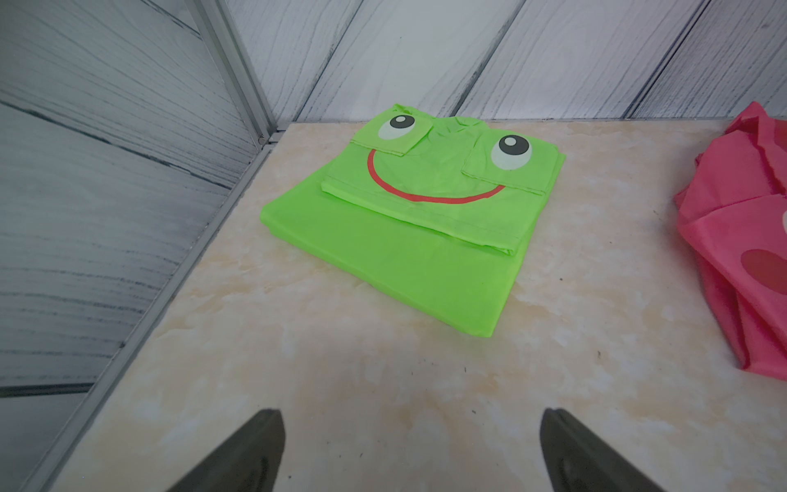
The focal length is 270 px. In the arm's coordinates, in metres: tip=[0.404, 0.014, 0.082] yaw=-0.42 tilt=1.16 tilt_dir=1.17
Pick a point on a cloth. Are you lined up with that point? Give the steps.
Cloth: pixel (438, 253)
Spot straight below the gripper: (407, 445)
Offset right in the picture ≈ 0.025 m
Offset up in the picture ≈ 0.109 m
Picture right, in the arm's axes = (cos(yaw), sin(yaw)) = (cos(-0.42), sin(-0.42)) = (0.913, -0.408)
Picture up, in the arm's axes = (-sin(yaw), cos(yaw)) = (0.408, 0.913)
Move = offset right · picture right + offset up · picture up = 0.025 · (0.913, -0.408) + 0.109 · (0.408, 0.913) = (0.067, 0.089) m
New position = tip + move = (0.404, 0.014) + (0.067, 0.089) = (0.471, 0.103) m
Distance to move = √(0.067² + 0.089²) = 0.111 m
Lined up (within 0.02 m)? 0.111 ≥ 0.02, so no
